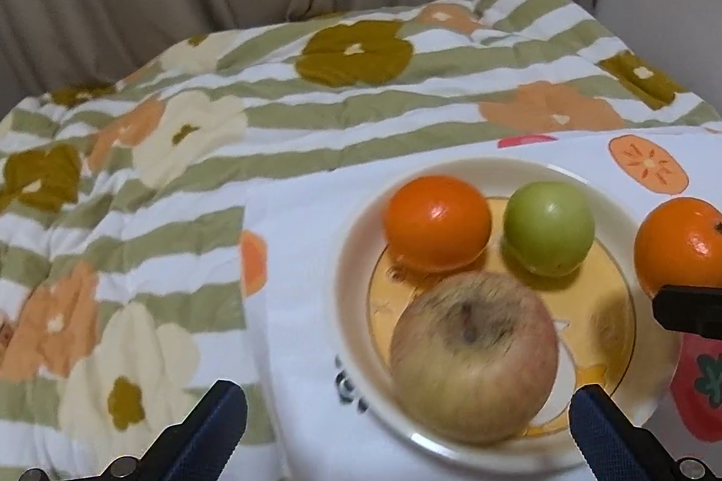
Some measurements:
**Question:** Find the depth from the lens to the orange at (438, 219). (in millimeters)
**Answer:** 195 millimeters.

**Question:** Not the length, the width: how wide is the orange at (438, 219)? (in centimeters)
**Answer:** 6 centimeters.

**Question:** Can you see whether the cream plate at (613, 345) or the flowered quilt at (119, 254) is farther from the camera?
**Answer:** The flowered quilt.

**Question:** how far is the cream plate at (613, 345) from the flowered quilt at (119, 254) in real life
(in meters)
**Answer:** 0.67 meters.

